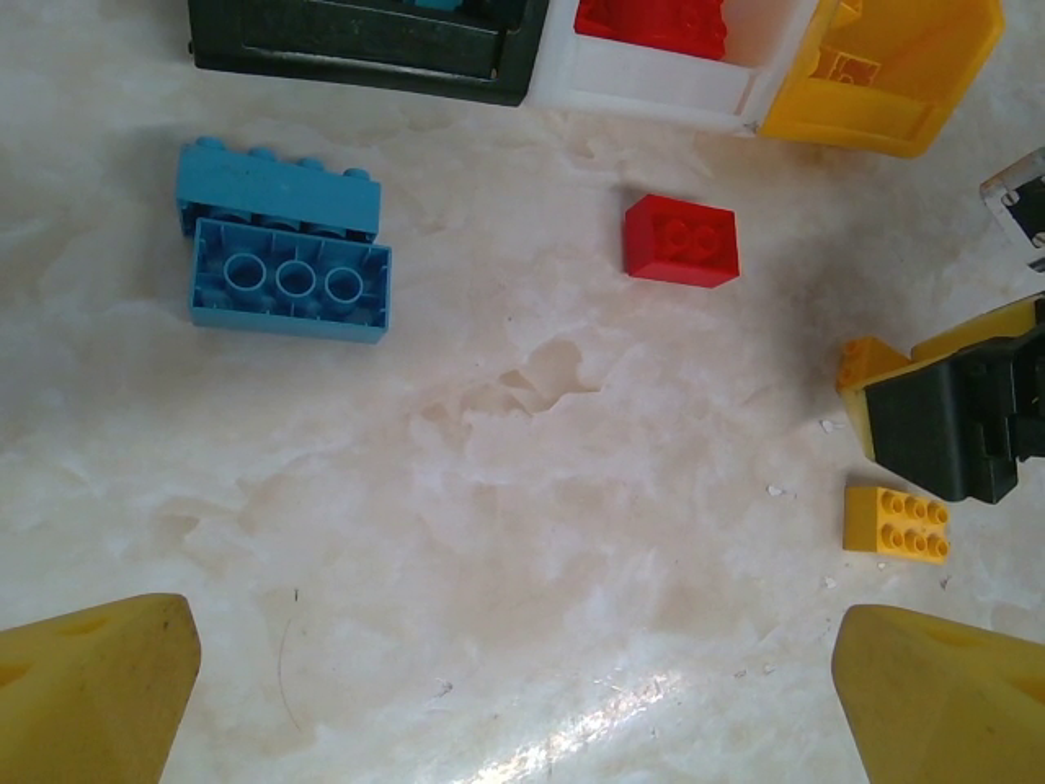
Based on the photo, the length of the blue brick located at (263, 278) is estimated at 2.5 inches.
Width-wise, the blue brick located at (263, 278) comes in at 1.4 inches.
